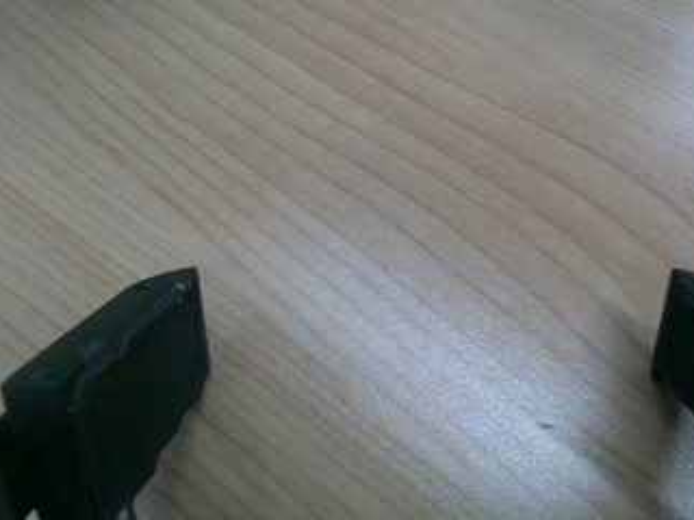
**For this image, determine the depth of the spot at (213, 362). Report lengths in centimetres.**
I'd estimate 10.1 centimeters.

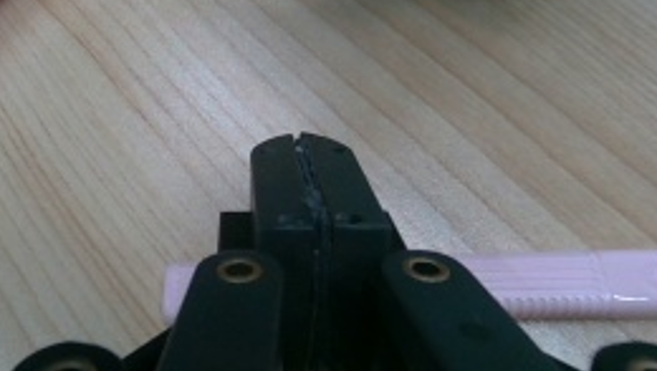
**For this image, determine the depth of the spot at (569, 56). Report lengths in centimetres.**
I'd estimate 14.1 centimeters.

